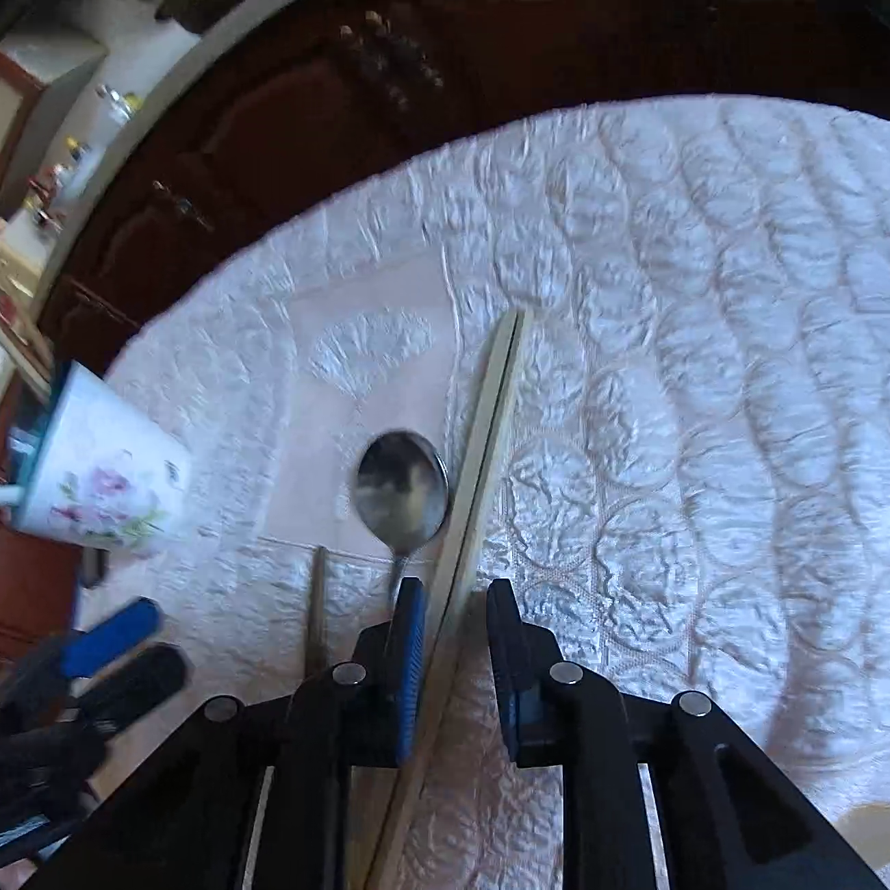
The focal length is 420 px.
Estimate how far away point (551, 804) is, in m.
0.096
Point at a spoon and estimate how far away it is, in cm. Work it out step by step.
Pixel: (403, 490)
Edges: (373, 439), (427, 542)
Span in the image = √((427 - 373)² + (542 - 439)²) = 116 px
Physical span ≈ 4.2 cm
Distance = focal length · physical span / span in the image = 420 · 4.2 / 116 = 15.2 cm
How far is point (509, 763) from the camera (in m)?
0.107
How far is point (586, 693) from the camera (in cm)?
7.1
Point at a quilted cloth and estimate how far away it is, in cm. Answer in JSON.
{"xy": [752, 411], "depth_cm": 10.8}
